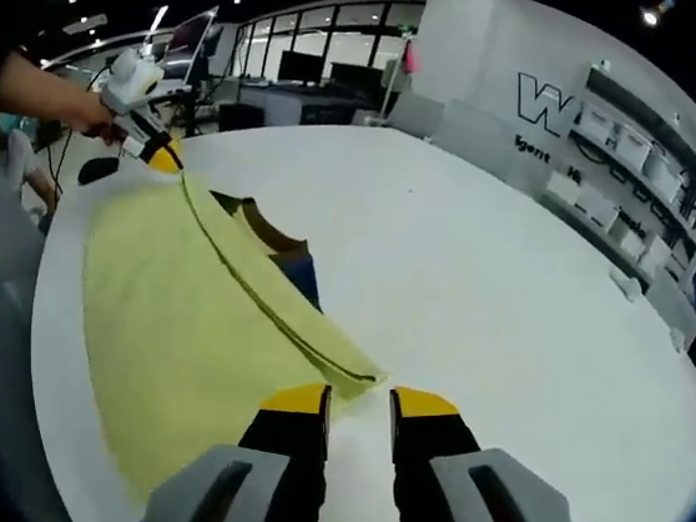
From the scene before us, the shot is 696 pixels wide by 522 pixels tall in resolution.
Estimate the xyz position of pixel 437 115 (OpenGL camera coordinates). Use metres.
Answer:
(0.789, 1.304, -2.011)

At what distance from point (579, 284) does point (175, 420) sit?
62.3cm

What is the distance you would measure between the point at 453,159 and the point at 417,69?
1.942 m

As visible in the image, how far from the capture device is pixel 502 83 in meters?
1.756

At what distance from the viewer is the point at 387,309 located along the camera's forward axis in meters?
0.231

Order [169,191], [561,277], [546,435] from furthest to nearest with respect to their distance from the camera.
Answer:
[561,277] → [169,191] → [546,435]

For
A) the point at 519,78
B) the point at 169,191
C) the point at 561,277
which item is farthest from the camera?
the point at 519,78

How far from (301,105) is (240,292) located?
7.103 ft

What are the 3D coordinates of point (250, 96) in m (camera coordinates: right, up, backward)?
(-1.040, 1.739, -2.265)

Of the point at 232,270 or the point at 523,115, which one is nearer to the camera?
the point at 232,270

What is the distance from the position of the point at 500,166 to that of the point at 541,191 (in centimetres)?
57.0

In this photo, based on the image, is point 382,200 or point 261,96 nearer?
point 382,200

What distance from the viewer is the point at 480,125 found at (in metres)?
1.225

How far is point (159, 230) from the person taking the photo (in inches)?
9.49

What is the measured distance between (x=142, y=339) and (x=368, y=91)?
276.3 cm

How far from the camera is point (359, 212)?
360 mm

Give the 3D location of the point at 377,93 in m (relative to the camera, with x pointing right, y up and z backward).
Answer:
(0.290, 1.714, -2.293)

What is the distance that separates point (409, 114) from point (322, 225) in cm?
237.8

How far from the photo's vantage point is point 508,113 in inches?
73.15

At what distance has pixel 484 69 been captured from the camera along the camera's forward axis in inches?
67.32

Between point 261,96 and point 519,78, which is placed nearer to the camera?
point 519,78

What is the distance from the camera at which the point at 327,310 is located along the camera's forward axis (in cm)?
21.6

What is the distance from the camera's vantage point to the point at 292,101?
76.32 inches
